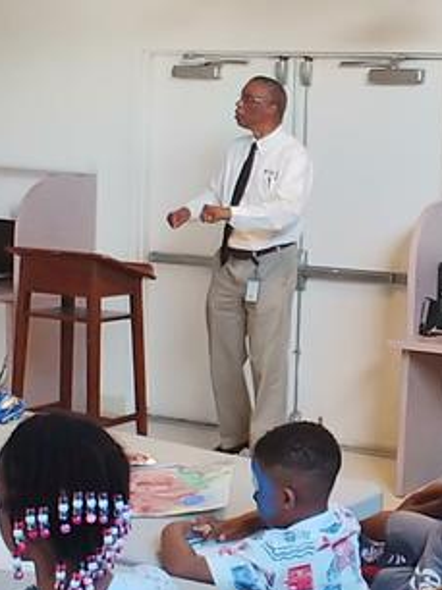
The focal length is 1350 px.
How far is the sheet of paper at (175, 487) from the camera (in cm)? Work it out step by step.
Opposite edges: (130, 490), (230, 490)
Real size: about 19.5 cm
Size in pixels = 230 - 130 = 100 px
Depth = focal length * real size / size in pixels = 1350 * 19.5 / 100 = 263.2 cm
